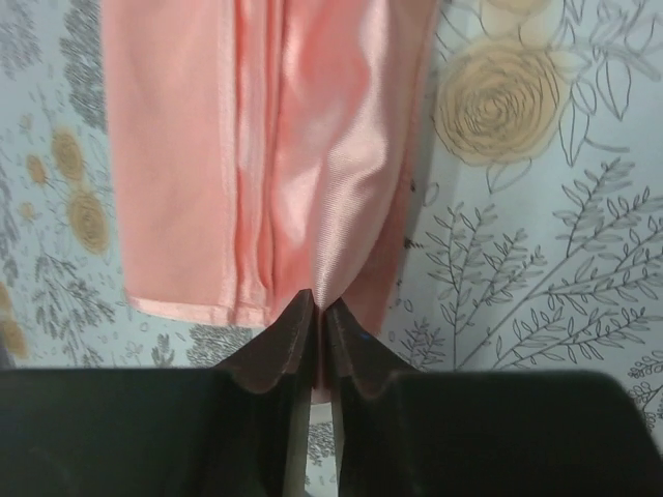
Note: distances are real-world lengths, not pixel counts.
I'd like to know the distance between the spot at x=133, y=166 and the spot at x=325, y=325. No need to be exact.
I get 14 centimetres.
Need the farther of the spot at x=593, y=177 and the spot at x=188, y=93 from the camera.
Farther: the spot at x=188, y=93
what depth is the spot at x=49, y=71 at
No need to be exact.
I'd say 23 centimetres.
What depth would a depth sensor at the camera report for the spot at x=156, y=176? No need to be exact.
Its depth is about 19 centimetres.
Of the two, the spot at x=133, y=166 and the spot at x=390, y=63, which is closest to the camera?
The spot at x=390, y=63, I think.
